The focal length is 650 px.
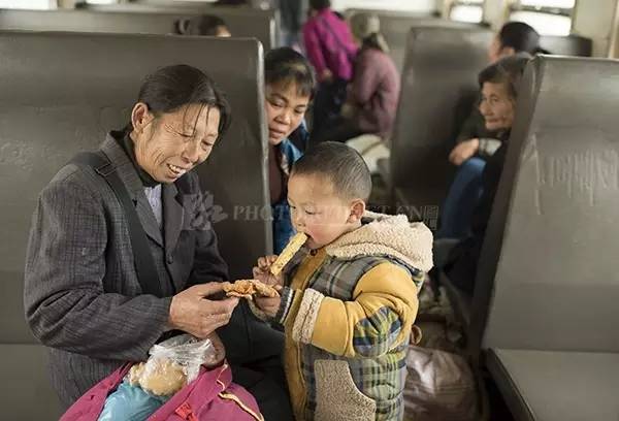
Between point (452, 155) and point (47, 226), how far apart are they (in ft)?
5.87

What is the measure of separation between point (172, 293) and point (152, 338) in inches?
7.0

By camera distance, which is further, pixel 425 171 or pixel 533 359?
pixel 425 171

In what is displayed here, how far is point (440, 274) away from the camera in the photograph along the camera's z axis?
2.33 meters

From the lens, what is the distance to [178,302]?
1.25m

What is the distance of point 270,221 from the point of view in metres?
1.72

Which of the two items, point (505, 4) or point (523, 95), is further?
point (505, 4)

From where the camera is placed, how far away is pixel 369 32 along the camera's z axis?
4.68 metres

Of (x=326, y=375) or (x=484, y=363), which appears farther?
(x=484, y=363)

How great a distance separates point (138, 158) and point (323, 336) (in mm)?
512

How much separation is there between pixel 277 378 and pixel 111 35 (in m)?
0.90

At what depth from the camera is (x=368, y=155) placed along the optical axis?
3.77 m

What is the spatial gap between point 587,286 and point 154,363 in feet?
3.80

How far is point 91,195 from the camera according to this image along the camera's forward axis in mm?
1223

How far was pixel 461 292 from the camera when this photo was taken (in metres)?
2.15

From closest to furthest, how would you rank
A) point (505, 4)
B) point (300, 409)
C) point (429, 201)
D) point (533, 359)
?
point (300, 409)
point (533, 359)
point (429, 201)
point (505, 4)

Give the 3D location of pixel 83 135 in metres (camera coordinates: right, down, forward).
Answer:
(-0.55, -0.18, 1.58)

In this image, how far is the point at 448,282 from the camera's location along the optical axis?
2238mm

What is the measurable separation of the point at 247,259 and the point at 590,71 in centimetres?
98

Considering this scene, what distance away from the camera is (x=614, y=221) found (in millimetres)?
1688

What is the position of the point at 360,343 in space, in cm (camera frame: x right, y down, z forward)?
(10, 25, 121)

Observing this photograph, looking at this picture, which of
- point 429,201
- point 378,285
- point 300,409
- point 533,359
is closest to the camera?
point 378,285

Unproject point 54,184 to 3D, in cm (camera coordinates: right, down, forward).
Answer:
(-48, -5, 122)
